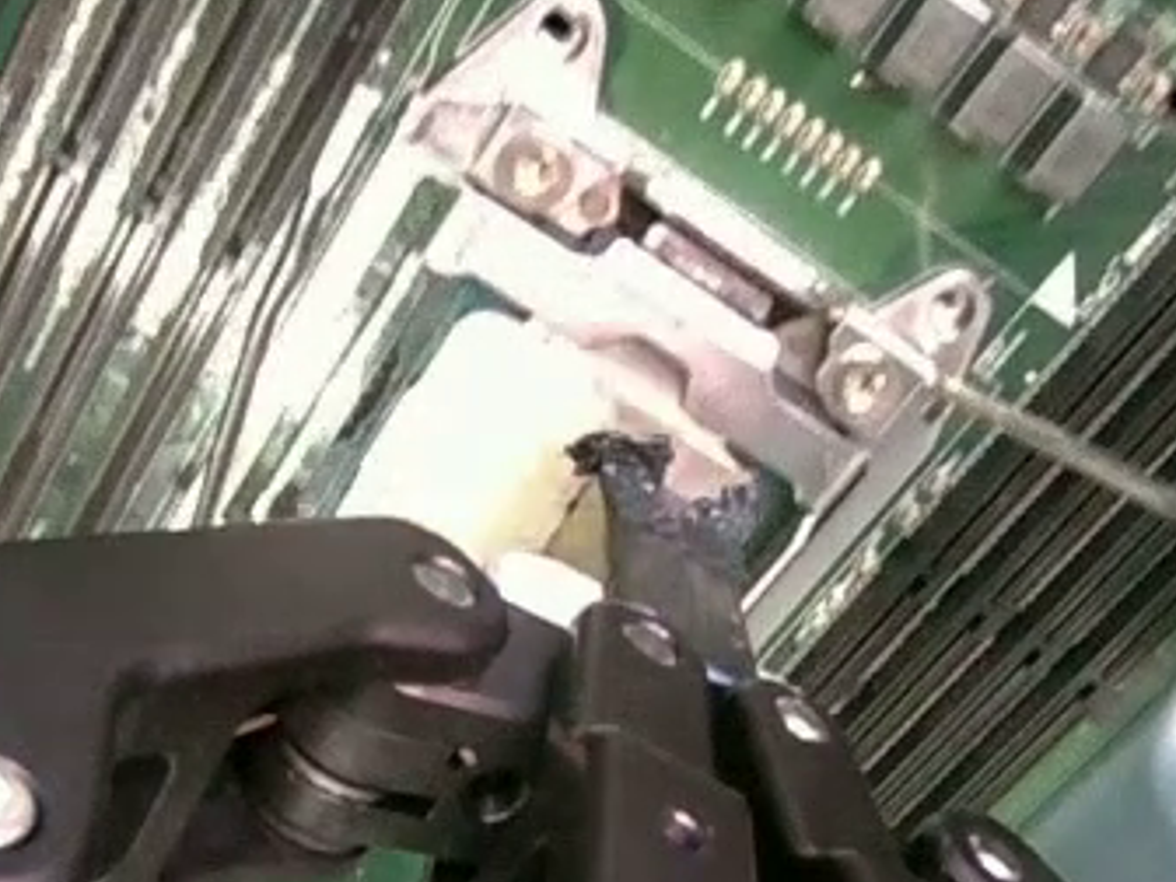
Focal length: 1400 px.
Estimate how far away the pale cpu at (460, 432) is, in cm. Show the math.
Real size: about 2.3 cm
Endpoints: (399, 398), (569, 495)
Size in pixels = sqrt((569 - 399)^2 + (495 - 398)^2) = 196 px
Depth = focal length * real size / size in pixels = 1400 * 2.3 / 196 = 16.4 cm
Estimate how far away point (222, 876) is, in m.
0.10
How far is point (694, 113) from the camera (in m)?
0.15
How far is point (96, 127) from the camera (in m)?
0.15
